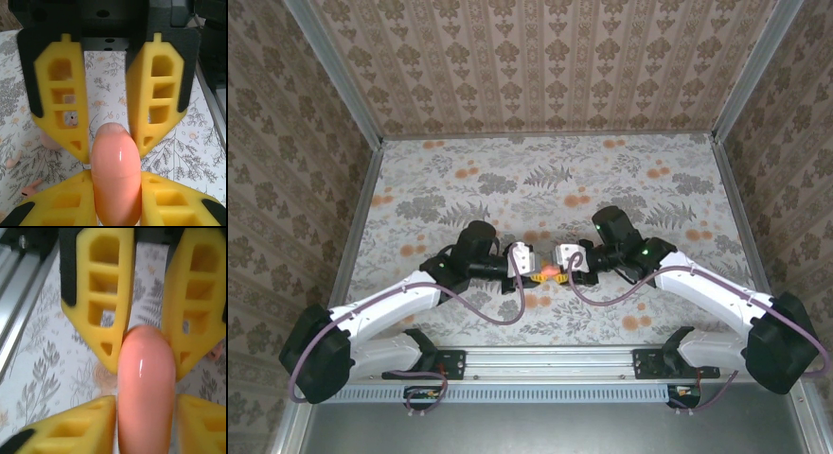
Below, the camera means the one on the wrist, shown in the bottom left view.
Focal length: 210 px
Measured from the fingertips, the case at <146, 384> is 2.7 cm away.
